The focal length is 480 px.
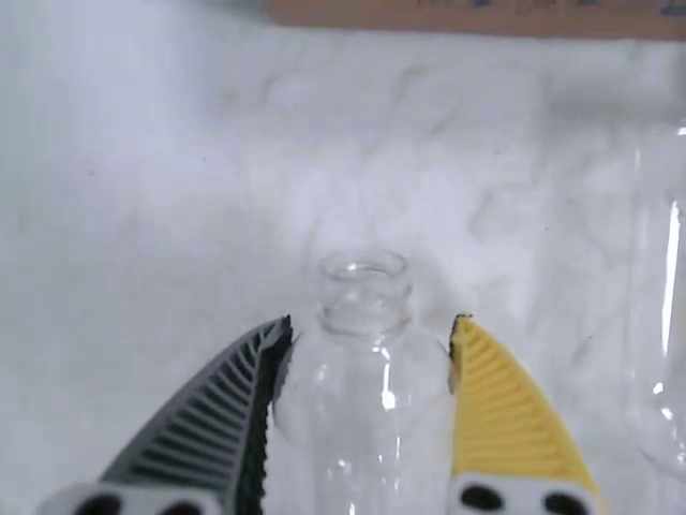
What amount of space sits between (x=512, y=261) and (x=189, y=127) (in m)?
0.11

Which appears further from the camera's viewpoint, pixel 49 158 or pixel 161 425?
pixel 49 158

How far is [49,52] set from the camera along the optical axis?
151mm

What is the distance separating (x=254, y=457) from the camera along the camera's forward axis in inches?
3.57

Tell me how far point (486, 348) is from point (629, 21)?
102mm

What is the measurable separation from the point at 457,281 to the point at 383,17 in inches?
3.29

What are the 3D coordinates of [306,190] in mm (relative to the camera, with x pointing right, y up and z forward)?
(-12, 22, 155)

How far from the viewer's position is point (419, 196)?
155 millimetres

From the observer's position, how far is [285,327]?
12.6 centimetres

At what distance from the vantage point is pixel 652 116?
151 mm

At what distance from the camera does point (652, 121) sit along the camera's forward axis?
0.15 m

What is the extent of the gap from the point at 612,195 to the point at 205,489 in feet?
0.47

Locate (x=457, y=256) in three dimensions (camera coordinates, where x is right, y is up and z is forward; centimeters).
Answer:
(3.7, 0.0, 15.7)

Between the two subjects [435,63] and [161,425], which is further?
[435,63]

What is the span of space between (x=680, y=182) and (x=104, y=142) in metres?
0.18

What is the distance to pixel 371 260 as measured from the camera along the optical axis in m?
0.16

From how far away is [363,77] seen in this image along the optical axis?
15.1 cm

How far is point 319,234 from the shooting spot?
15.7 centimetres

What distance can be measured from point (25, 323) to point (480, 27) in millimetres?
173

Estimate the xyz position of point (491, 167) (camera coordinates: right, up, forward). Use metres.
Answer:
(0.047, 0.029, 0.154)
